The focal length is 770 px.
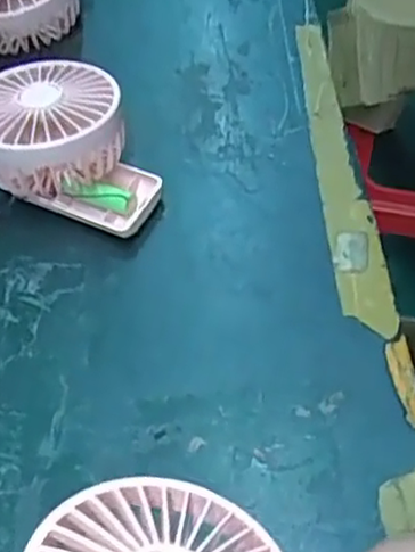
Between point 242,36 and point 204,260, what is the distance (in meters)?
0.191

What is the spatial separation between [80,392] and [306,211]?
16.3 cm

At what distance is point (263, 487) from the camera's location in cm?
35.8

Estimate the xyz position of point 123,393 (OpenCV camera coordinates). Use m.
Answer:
(-0.041, 0.059, 0.393)

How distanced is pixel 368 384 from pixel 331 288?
0.058 meters

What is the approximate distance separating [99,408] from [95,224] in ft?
0.368

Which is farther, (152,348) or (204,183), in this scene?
(204,183)

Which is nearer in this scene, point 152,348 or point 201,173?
point 152,348

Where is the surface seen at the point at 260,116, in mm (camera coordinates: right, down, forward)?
(35, -103, 496)

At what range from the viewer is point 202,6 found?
56.0cm

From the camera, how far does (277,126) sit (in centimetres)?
48.6

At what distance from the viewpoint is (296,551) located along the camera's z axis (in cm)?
34.0

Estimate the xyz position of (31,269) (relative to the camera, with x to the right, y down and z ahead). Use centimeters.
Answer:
(-9.9, -0.4, 44.8)

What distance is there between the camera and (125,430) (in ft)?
1.250

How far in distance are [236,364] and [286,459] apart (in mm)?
57

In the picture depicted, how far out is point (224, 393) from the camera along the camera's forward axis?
389mm

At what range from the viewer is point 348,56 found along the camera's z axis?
990mm

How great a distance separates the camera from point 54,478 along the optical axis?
0.373m

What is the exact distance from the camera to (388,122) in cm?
103.6

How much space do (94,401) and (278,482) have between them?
0.333ft
